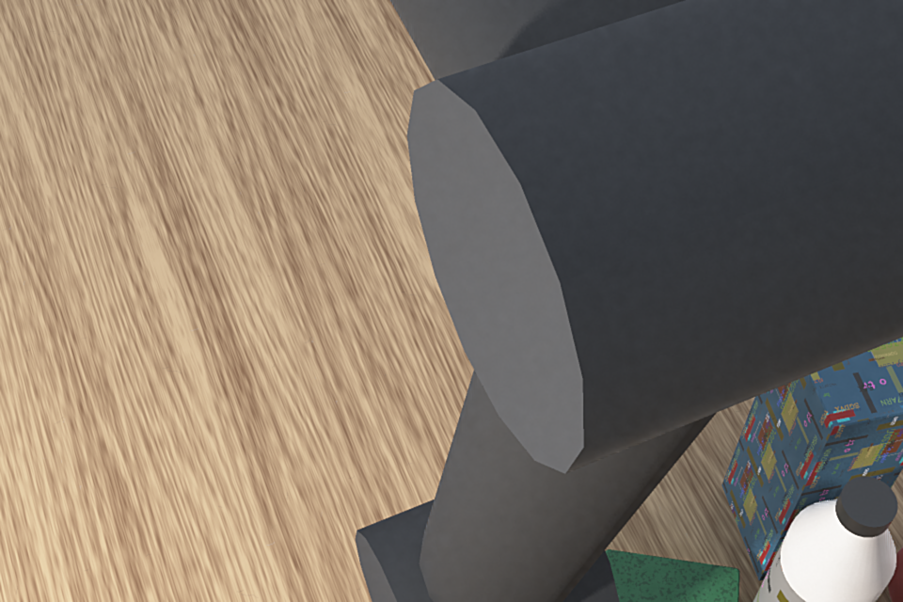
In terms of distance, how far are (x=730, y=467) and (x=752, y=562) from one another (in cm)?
6.5

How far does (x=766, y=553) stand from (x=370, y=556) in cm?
32.5

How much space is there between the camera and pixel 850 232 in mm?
293

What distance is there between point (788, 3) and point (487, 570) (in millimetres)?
297

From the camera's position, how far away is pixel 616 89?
290mm

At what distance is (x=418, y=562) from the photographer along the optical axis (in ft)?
2.152

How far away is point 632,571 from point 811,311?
0.612 metres

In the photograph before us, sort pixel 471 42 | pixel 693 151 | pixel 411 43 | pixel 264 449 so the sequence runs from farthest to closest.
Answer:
pixel 411 43 > pixel 264 449 > pixel 471 42 > pixel 693 151

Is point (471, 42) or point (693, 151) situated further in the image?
point (471, 42)

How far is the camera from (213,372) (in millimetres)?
1003

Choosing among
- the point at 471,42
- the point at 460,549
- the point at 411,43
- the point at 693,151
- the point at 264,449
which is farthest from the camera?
the point at 411,43

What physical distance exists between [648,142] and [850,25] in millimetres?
58

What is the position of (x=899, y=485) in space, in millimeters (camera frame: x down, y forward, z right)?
(129, 957, 313)

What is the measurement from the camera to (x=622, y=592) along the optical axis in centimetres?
87.5

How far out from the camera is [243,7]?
48.12 inches

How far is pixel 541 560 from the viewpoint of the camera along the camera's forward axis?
505 millimetres

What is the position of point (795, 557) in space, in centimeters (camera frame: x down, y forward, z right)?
(14.5, 77.3, 19.4)

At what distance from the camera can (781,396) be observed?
2.666 ft

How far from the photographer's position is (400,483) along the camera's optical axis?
95.3cm

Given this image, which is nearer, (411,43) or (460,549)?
(460,549)

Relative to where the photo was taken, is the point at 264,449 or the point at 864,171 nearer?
the point at 864,171

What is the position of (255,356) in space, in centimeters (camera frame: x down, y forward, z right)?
(4.1, 101.1, -14.5)
